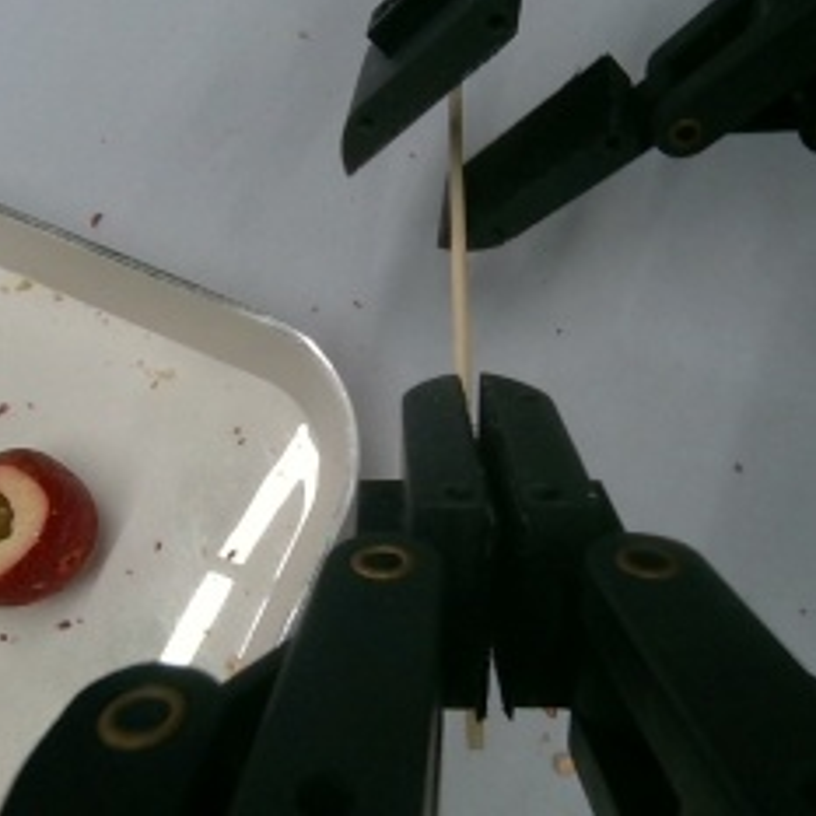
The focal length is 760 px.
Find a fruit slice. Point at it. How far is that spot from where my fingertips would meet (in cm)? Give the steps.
Where the fingertips would meet: pixel (457, 446), depth ~ 11.4 cm
Fruit slice: pixel (12, 520), depth ~ 14.2 cm
Ahead = object depth - fingertip depth = 14.2 - 11.4 = 2.8 cm
Right of the fingertips ~ -8.1 cm
Down from the fingertips ~ 1.6 cm
Total distance = sqrt(ahead**2 + right**2 + down**2) = sqrt(2.8**2 + (-8.1)**2 + 1.6**2) = 8.7 cm
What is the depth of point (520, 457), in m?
0.084
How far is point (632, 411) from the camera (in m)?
0.162
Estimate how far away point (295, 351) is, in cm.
15.1
